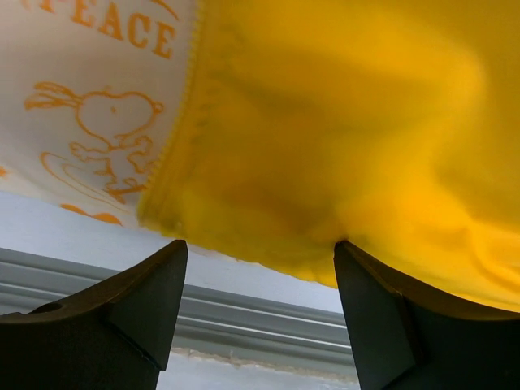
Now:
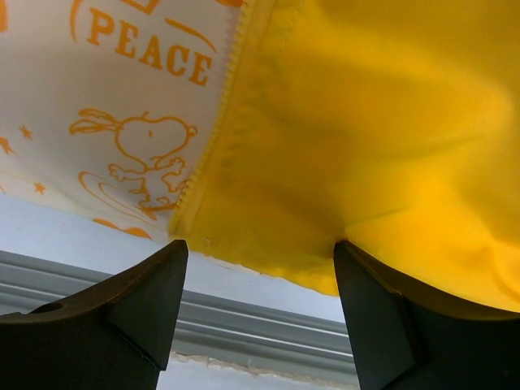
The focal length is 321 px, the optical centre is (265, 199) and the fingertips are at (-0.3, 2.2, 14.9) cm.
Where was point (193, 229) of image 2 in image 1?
[164, 213]
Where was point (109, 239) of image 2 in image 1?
[78, 225]
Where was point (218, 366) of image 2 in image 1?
[200, 358]
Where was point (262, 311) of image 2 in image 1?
[242, 300]
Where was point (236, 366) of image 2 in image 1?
[218, 357]
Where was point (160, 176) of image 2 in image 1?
[126, 156]
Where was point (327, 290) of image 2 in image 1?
[307, 276]
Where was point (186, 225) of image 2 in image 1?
[156, 208]
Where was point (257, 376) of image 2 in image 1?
[239, 367]
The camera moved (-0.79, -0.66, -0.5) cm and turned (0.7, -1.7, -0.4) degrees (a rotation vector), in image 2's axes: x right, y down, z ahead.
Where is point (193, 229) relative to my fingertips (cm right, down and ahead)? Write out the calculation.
Match in image 1: (164, 213)
Lens distortion: small
Corrected for the turn = (164, 213) rotated by (-0.7, 1.7, 0.4) degrees = (174, 216)
Disparity in x = 174 - 193 = -19 px
Pixels from centre = 174 - 265 = -91 px
Depth = (focal length * move right - pixels from centre * move ahead) / disparity = (321 * (-0.79) - (-91) * (-0.5)) / (-19) = (-253.59 - 45.5) / (-19) = -299.09 / (-19) = 15.7 cm
Right of the camera = (x - centre x) * depth / focal length = (193 - 265) * 15.7 / 321 = -3.5 cm
Down from the camera = (y - centre y) * depth / focal length = (229 - 199) * 15.7 / 321 = 1.5 cm
Offset = (right, down, depth) - fingertips = (-3.5, 1.5, 15.7) - (-0.3, 2.2, 14.9) = (-3.2, -0.7, 0.8) cm
If I closed now, would that point be between the fingertips? maybe
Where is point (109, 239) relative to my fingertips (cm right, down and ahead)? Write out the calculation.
Match in image 1: (78, 225)
Lens distortion: small
Corrected for the turn = (78, 225) rotated by (-0.7, 1.7, 0.4) degrees = (90, 227)
Disparity in x = 90 - 109 = -19 px
Pixels from centre = 90 - 265 = -175 px
Depth = (focal length * move right - pixels from centre * move ahead) / disparity = (321 * (-0.79) - (-175) * (-0.5)) / (-19) = (-253.59 - 87.5) / (-19) = -341.09 / (-19) = 18.0 cm
Right of the camera ≈ -8.9 cm
Down from the camera ≈ 2.3 cm
Offset = (right, down, depth) - fingertips = (-8.9, 2.3, 18.0) - (-0.3, 2.2, 14.9) = (-8.6, 0.1, 3.1) cm
If I closed now, would that point be between the fingertips? no
